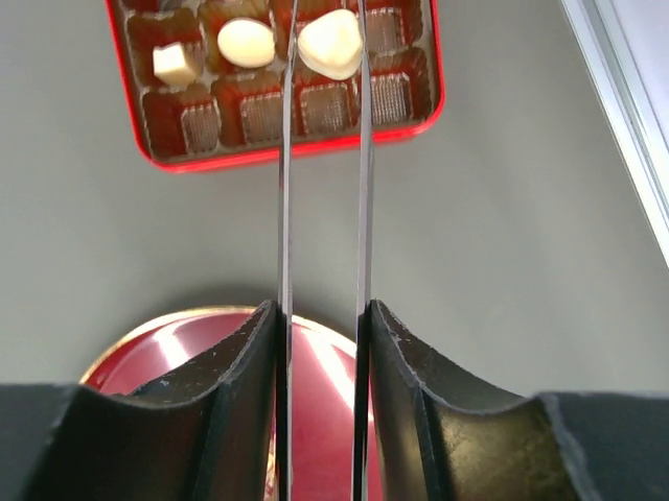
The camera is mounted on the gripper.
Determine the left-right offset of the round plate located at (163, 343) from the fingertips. Left: 12.8 centimetres
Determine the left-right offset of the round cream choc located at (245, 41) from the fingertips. Left: 5.1 centimetres
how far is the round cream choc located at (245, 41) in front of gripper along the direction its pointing Around 18.4 centimetres
